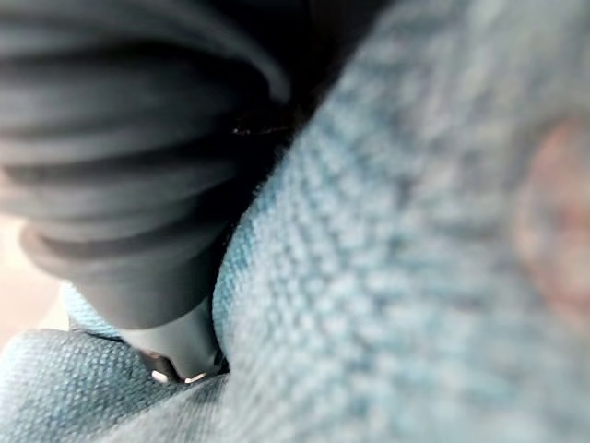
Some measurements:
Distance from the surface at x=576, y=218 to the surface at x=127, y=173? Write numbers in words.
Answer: five centimetres
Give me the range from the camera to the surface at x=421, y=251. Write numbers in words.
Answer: three centimetres
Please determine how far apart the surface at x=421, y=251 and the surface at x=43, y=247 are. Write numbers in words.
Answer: six centimetres
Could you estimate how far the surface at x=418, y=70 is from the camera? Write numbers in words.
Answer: three centimetres
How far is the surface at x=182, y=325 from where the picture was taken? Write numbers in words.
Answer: six centimetres
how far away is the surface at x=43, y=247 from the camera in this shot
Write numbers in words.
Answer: five centimetres
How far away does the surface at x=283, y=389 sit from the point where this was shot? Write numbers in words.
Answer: four centimetres
